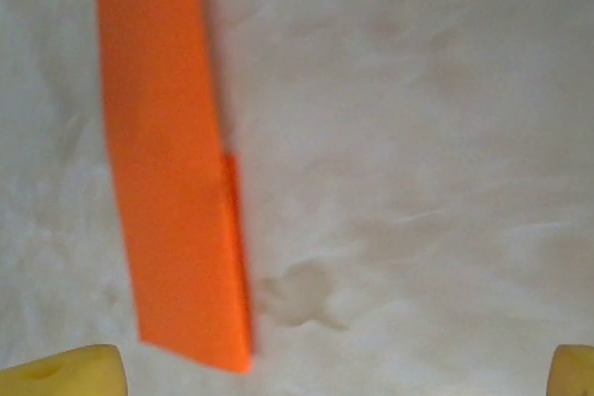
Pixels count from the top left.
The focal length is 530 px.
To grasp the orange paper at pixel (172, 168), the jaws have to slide left.
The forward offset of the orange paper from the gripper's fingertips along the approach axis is sixteen centimetres.
